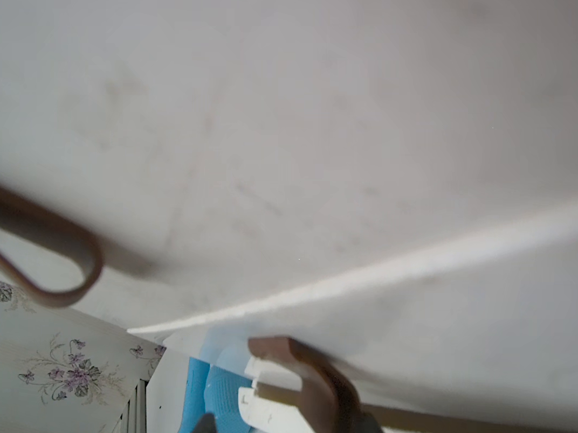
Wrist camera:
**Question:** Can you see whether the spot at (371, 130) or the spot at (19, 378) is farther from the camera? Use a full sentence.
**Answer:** Between the spot at (371, 130) and the spot at (19, 378), the greater distance from the camera belongs to the spot at (19, 378).

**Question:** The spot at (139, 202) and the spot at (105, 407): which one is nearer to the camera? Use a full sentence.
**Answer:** Between the spot at (139, 202) and the spot at (105, 407), the one more in the foreground is the spot at (139, 202).

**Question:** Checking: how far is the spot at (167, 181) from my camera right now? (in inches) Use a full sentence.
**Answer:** The spot at (167, 181) sits 1.7 inches from the camera.

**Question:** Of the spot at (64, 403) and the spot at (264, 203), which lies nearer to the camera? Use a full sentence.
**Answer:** Weighing the spot at (64, 403) against the spot at (264, 203) for camera distance, the nearer is the spot at (264, 203).

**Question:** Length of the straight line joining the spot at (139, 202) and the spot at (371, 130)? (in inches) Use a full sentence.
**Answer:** The Euclidean distance from the spot at (139, 202) to the spot at (371, 130) measures 1.3 inches.

